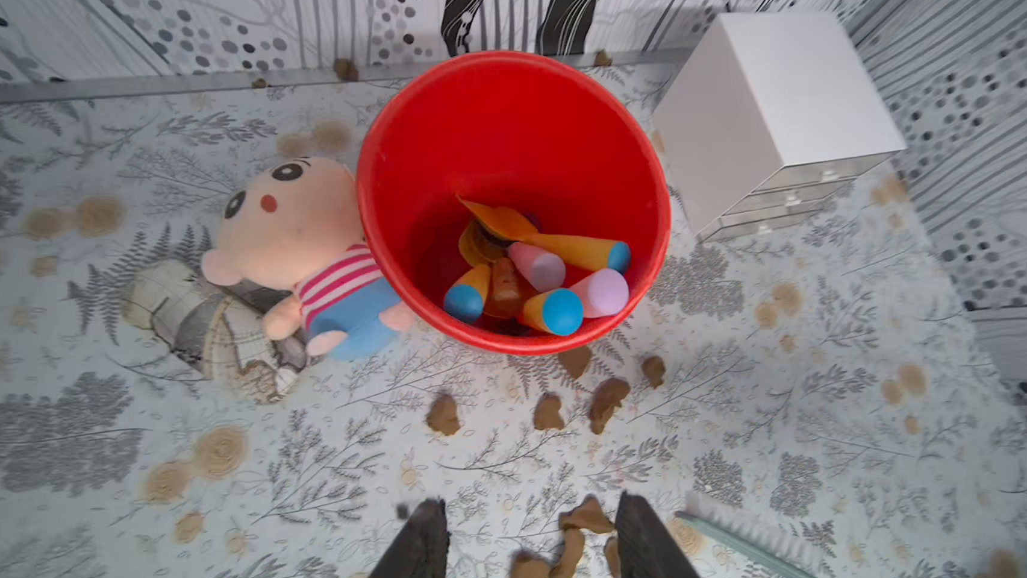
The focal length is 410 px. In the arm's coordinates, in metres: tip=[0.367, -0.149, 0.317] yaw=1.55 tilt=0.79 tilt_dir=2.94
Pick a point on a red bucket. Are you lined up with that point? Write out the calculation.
Red bucket: at (501, 129)
Where the gripper would land if it went straight down: (467, 444)
Gap right in the image ≈ 0.013 m
Gap up in the image ≈ 0.238 m
Image right, in the arm's axes = (cos(yaw), sin(yaw)) = (cos(1.55), sin(1.55)) = (0.021, 1.000)
Image up, in the arm's axes = (-sin(yaw), cos(yaw)) = (-1.000, 0.021)
Move = gap right × image right + gap up × image up = 0.013 × (0.021, 1.000) + 0.238 × (-1.000, 0.021) = (-0.238, 0.018) m
New position = tip + move = (0.367, -0.149) + (-0.238, 0.018) = (0.129, -0.131) m
Distance to move = √((-0.238)² + 0.018²) = 0.239 m
Lined up (within 0.02 m)? 0.239 ≥ 0.02, so no
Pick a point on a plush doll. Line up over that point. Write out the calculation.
Plush doll: at (292, 245)
Where the gripper would land if it went straight down: (467, 444)
Gap right in the image ≈ -0.144 m
Gap up in the image ≈ 0.141 m
Image right, in the arm's axes = (cos(yaw), sin(yaw)) = (cos(1.55), sin(1.55)) = (0.021, 1.000)
Image up, in the arm's axes = (-sin(yaw), cos(yaw)) = (-1.000, 0.021)
Move = gap right × image right + gap up × image up = -0.144 × (0.021, 1.000) + 0.141 × (-1.000, 0.021) = (-0.144, -0.141) m
New position = tip + move = (0.367, -0.149) + (-0.144, -0.141) = (0.223, -0.290) m
Distance to move = √((-0.144)² + (-0.141)²) = 0.202 m
Lined up already (within 0.02 m)? 0.202 ≥ 0.02, so no
